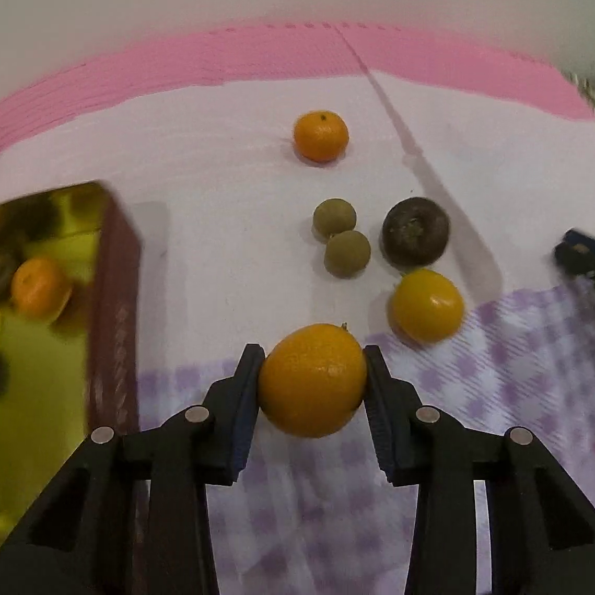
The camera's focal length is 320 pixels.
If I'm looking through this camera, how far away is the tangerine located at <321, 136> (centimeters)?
20.2
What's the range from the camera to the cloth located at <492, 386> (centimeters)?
16.4
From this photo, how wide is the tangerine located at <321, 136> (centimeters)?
3.9
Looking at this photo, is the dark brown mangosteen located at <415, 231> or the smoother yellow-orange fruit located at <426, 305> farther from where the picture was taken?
dark brown mangosteen
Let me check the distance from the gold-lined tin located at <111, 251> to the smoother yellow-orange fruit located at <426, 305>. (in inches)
6.2
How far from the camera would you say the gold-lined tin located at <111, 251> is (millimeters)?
136
